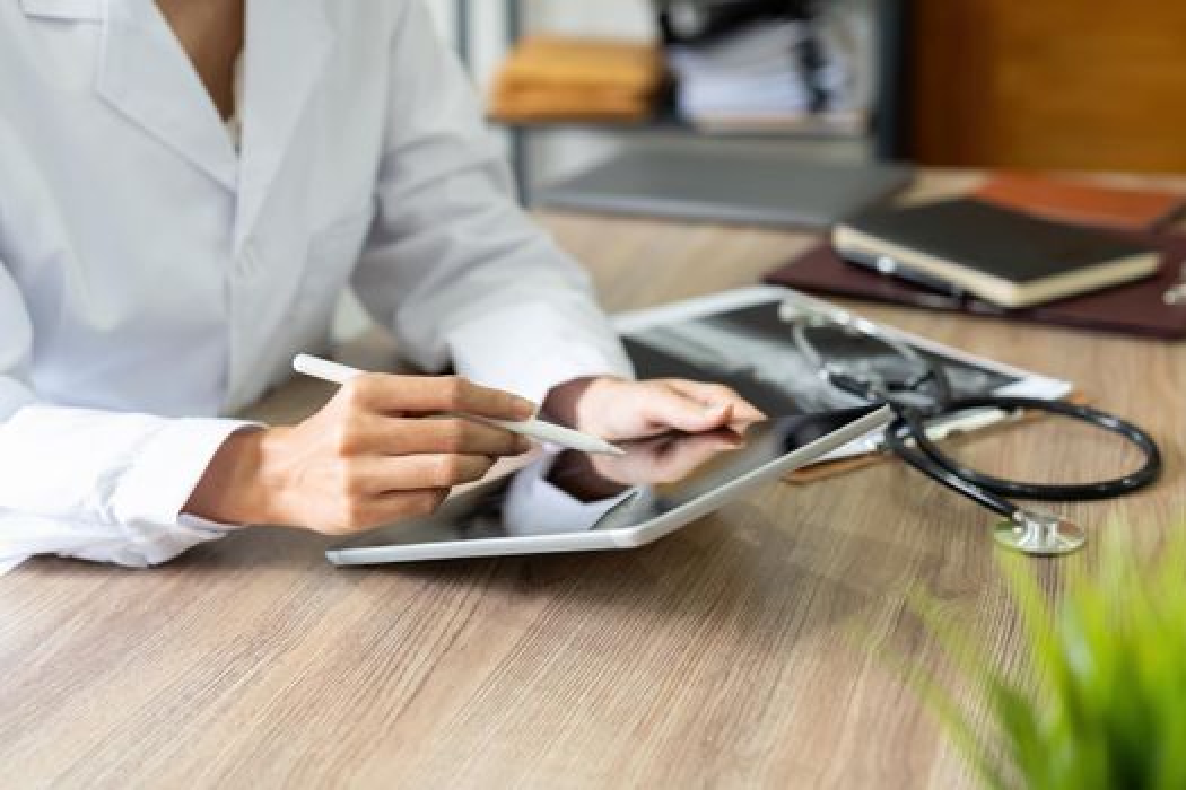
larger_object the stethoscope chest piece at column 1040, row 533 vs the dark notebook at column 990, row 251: the dark notebook
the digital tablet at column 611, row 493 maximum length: 0.26 m
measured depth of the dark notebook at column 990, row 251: 1.51 m
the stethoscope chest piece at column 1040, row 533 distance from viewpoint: 1.16 m
